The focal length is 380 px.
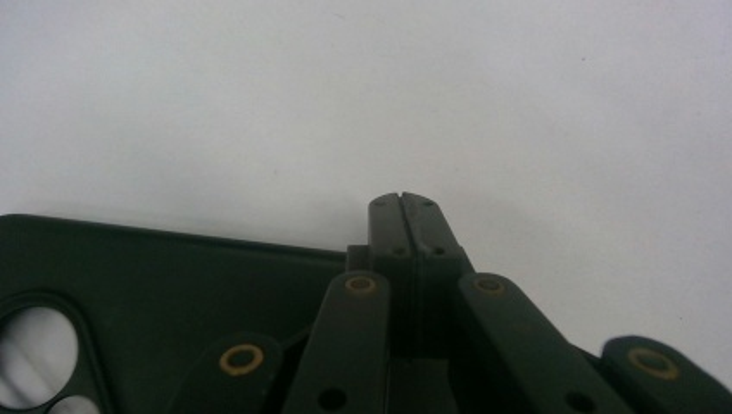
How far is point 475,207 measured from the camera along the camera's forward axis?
132 millimetres

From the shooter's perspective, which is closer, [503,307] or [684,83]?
[503,307]

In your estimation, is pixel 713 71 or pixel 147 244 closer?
pixel 147 244

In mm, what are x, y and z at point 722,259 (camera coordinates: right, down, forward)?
(123, 18, 128)

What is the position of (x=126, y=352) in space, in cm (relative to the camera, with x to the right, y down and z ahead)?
(-7.3, 4.5, 11.4)

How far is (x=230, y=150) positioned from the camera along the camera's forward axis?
13.7cm

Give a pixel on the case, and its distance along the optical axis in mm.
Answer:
(156, 285), 118 mm

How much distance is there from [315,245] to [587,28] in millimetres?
134

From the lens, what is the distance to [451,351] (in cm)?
7.5

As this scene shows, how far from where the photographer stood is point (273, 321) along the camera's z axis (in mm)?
96

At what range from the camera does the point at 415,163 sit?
13.6cm

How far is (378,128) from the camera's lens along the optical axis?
13.8 cm

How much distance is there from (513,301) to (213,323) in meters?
0.073

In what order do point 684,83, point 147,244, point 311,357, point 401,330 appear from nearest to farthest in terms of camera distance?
point 311,357 → point 401,330 → point 147,244 → point 684,83

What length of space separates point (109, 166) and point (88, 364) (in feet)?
0.221

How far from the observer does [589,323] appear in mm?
124

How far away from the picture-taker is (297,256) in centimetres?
10.1

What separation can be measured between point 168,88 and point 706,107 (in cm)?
20.2
